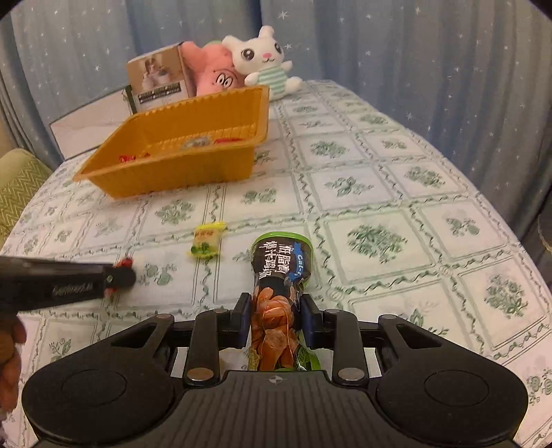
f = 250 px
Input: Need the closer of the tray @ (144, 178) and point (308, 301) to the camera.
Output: Looks like point (308, 301).
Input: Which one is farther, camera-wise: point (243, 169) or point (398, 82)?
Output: I'd go with point (398, 82).
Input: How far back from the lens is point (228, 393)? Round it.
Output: It's roughly 5 cm from the lens.
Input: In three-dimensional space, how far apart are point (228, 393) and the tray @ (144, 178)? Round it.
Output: Approximately 30 cm.
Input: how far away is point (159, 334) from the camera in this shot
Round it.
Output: 7 cm, roughly.
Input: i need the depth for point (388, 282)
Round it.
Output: About 18 cm from the camera.
